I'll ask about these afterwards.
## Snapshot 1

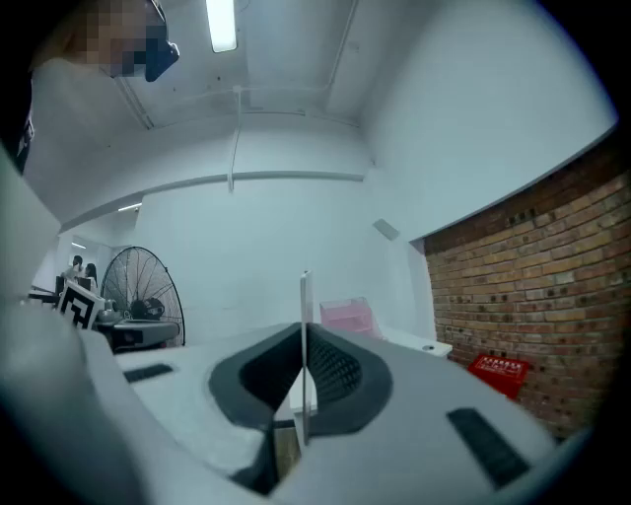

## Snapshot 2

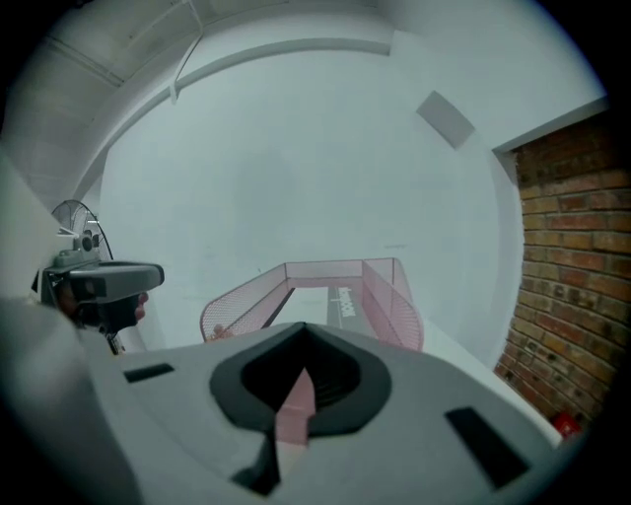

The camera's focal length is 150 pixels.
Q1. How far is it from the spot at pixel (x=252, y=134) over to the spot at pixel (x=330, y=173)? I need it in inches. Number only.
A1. 13

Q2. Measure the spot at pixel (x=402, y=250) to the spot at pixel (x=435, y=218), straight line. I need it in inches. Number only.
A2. 7

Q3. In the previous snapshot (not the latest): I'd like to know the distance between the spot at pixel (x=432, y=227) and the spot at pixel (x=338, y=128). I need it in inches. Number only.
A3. 55

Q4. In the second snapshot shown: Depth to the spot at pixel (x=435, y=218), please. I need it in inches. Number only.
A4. 17

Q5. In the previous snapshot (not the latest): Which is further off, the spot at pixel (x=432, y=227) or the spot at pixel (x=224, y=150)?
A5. spot at pixel (x=224, y=150)

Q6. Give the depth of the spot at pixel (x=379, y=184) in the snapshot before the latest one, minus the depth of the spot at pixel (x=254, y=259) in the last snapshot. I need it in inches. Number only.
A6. 26

